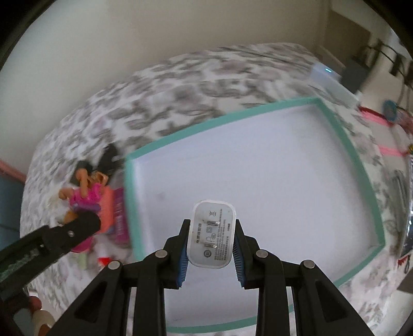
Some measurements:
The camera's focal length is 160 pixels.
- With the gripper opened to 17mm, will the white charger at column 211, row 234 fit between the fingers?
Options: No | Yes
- No
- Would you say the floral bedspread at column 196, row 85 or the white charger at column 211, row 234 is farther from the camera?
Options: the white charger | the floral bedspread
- the floral bedspread
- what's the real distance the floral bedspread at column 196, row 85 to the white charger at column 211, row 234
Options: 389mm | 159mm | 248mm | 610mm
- 248mm
